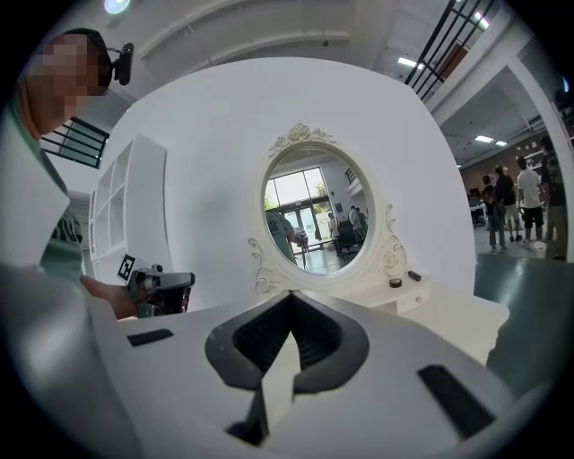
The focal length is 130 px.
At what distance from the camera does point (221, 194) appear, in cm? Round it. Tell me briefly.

Around 59 cm.

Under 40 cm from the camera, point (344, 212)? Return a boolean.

false

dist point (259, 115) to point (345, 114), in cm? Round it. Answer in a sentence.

My estimate is 44 cm.

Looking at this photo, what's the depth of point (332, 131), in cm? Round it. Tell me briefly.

Roughly 53 cm.

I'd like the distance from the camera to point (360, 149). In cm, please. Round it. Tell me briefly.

Roughly 51 cm.

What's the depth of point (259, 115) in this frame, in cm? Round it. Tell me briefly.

Roughly 59 cm from the viewpoint.

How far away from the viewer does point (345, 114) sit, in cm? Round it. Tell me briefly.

Depth: 53 cm.

